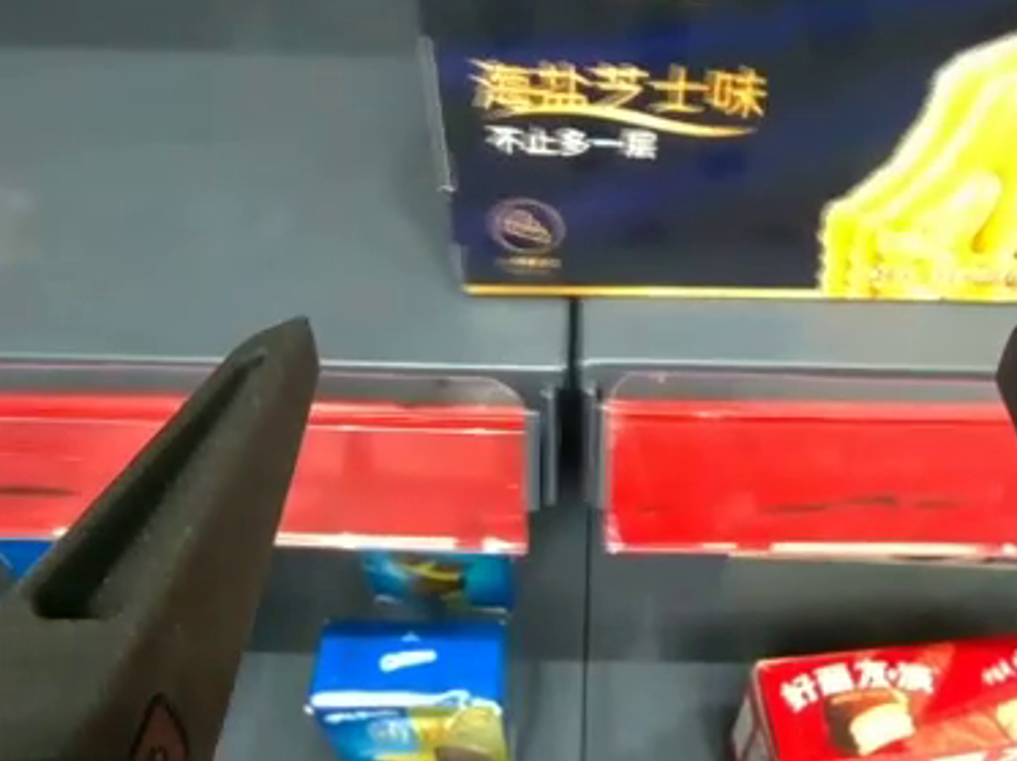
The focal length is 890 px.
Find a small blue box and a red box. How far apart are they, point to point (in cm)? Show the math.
Small blue box: pixel (407, 691), depth ≈ 44.2 cm
Red box: pixel (882, 732), depth ≈ 44.4 cm
Difference in the image plane ≈ 23.9 cm
Depth difference = 44.4 − 44.2 = 0.2 cm
Straight-line distance = √(difference in the image plane² + depth difference²) = √(23.9² + 0.2²) = 23.9 cm
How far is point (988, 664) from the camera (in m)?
0.461
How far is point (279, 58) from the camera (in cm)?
29.7
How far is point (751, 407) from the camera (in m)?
0.209
